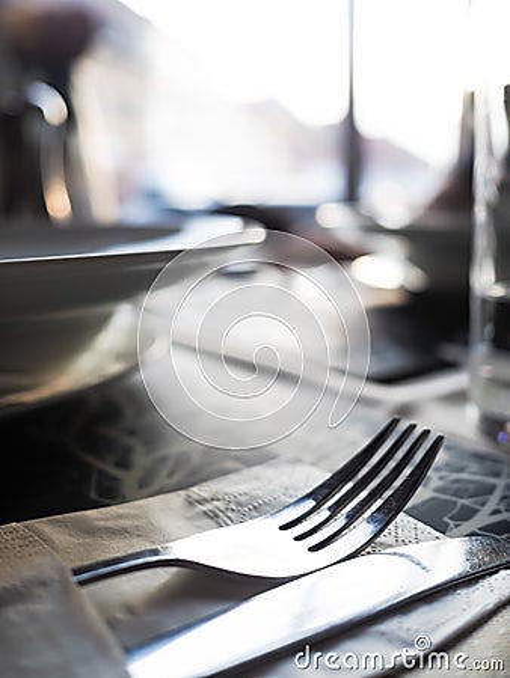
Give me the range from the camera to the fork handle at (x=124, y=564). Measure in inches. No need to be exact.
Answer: 11in.
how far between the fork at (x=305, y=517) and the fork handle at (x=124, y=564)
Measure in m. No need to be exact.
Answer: 0.06m.
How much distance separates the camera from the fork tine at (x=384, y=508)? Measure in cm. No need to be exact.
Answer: 34cm.
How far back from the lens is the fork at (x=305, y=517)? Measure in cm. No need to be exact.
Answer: 33cm.
